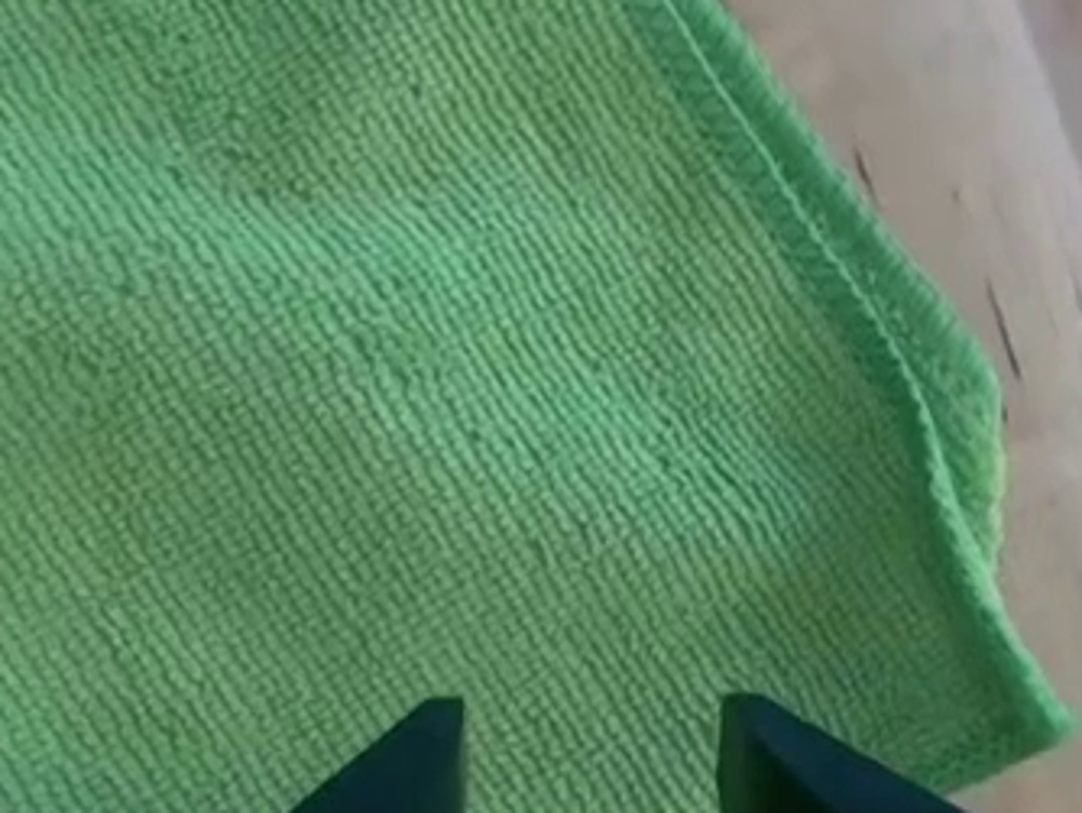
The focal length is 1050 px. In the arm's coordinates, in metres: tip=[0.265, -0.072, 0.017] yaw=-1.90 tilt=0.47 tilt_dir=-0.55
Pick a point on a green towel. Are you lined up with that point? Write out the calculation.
Green towel: pixel (176, 364)
Spot straight below the gripper: (561, 724)
Offset right in the image ~ -0.049 m
Offset up in the image ~ 0.045 m
Image right, in the arm's axes = (cos(yaw), sin(yaw)) = (cos(-1.90), sin(-1.90)) = (-0.323, -0.946)
Image up, in the arm's axes = (-sin(yaw), cos(yaw)) = (0.946, -0.323)
Move = offset right * image right + offset up * image up = -0.049 * (-0.323, -0.946) + 0.045 * (0.946, -0.323) = (0.058, 0.032) m
Goal = tip + move = (0.265, -0.072) + (0.058, 0.032) = (0.323, -0.040) m
Length of the move = sqrt(0.058**2 + 0.032**2) = 0.066 m
Lined up (within 0.02 m)? 0.066 >= 0.02, so no
